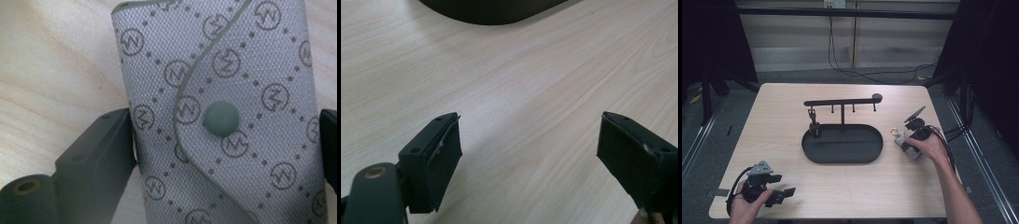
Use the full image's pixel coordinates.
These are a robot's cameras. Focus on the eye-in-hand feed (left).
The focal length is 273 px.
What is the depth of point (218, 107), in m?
0.08
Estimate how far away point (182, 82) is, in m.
0.09
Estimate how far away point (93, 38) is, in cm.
10.6
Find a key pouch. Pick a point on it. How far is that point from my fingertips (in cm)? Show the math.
Where the fingertips would meet: pixel (221, 124), depth ≈ 11.2 cm
Key pouch: pixel (223, 128), depth ≈ 8.0 cm
Ahead = object depth - fingertip depth = 8.0 - 11.2 = -3.2 cm
Right of the fingertips ≈ -0.2 cm
Down from the fingertips ≈ -0.1 cm
Total distance = √(ahead² + right² + down²) = √((-3.2)² + (-0.2)² + (-0.1)²) = 3.2 cm
